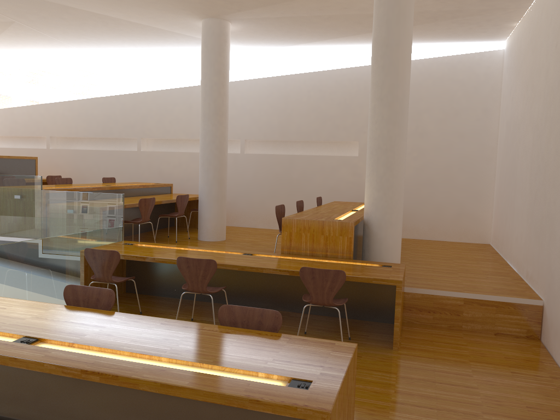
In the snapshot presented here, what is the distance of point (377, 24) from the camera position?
17.0ft

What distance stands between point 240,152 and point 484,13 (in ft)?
15.2

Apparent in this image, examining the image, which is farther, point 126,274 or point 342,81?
point 342,81

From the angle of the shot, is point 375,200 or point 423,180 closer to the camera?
point 375,200

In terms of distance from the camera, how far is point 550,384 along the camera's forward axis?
11.6 ft

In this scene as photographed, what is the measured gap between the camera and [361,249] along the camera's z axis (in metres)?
5.79

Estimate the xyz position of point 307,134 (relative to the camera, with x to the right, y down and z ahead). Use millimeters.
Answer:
(485, -1357, 8686)

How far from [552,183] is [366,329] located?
85.0 inches

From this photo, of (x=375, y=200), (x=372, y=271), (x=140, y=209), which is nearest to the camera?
(x=372, y=271)

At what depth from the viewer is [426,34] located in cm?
729

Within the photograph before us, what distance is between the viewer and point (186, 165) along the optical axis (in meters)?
9.40

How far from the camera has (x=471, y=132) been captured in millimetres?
7915

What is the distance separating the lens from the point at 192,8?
6658 mm

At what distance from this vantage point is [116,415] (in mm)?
2091

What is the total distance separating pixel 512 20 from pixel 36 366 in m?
6.80

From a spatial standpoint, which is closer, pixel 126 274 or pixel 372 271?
pixel 372 271

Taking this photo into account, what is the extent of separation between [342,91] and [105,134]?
487 cm

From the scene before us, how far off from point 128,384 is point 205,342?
1.64 ft

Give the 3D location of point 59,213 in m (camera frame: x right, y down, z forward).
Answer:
(-2.65, 0.04, 5.81)

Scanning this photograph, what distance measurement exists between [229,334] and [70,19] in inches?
276

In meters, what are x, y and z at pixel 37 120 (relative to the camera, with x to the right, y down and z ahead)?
(-5.15, -1.91, 10.31)

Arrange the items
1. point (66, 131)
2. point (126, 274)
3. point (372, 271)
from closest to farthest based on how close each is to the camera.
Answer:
1. point (372, 271)
2. point (126, 274)
3. point (66, 131)

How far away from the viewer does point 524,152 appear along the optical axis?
5.69 m
